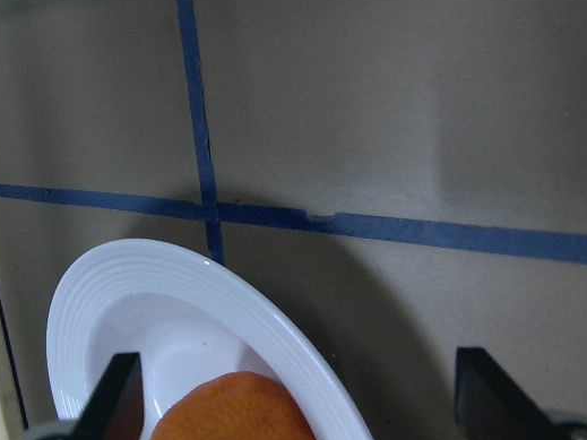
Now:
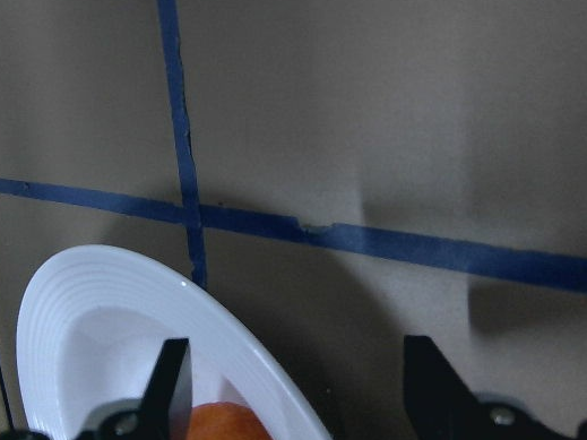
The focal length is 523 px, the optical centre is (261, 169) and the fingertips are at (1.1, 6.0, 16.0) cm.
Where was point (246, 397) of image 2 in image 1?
[267, 359]
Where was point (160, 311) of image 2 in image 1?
[188, 293]
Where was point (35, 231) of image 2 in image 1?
[55, 235]
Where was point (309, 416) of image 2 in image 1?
[329, 375]
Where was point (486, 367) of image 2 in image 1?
[464, 324]
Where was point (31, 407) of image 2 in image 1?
[58, 394]
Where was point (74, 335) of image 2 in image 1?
[103, 323]
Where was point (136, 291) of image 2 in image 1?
[167, 277]
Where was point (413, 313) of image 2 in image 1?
[403, 283]
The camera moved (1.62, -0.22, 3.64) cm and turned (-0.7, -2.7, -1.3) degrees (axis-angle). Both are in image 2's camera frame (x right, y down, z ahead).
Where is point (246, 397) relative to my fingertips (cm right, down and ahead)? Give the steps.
Same point in image 1: (267, 359)
Lens distortion: small
Without the rotation = (267, 359) rotated by (0.7, 2.7, 1.3) degrees = (287, 352)
Parallax in y = 352 − 397 = -45 px
Pixels from centre = 352 − 169 = 183 px
Depth = (focal length × move down − pixels from centre × move ahead) ÷ parallax = (523 × (-0.22) − 183 × 3.64) ÷ (-45) = (-115.06 − 666.12) ÷ (-45) = -781.18 ÷ (-45) = 17.4 cm
Right of the camera = (x − centre x) × depth ÷ focal length = (246 − 261) × 17.4 ÷ 523 = -0.5 cm
Down from the camera = (y − centre y) × depth ÷ focal length = (397 − 169) × 17.4 ÷ 523 = 7.6 cm
Offset = (right, down, depth) − fingertips = (-0.5, 7.6, 17.4) − (1.1, 6.0, 16.0) = (-1.6, 1.6, 1.4) cm
If I closed now, would that point be between the fingertips? maybe
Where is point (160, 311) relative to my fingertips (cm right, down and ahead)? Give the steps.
Same point in image 1: (188, 293)
Lens distortion: small
Without the rotation = (188, 293) rotated by (0.7, 2.7, 1.3) degrees = (210, 284)
Parallax in x = 210 − 160 = 50 px
Pixels from centre = 210 − 261 = -51 px
Depth = (focal length × move right − pixels from centre × move ahead) ÷ parallax = (523 × 1.62 − (-51) × 3.64) ÷ 50 = (847.26 − (-185.64)) ÷ 50 = 1032.9 ÷ 50 = 20.7 cm
Right of the camera = (x − centre x) × depth ÷ focal length = (160 − 261) × 20.7 ÷ 523 = -4.0 cm
Down from the camera = (y − centre y) × depth ÷ focal length = (311 − 169) × 20.7 ÷ 523 = 5.6 cm
Offset = (right, down, depth) − fingertips = (-4.0, 5.6, 20.7) − (1.1, 6.0, 16.0) = (-5.1, -0.4, 4.7) cm
If I closed now, would that point be between the fingertips? no
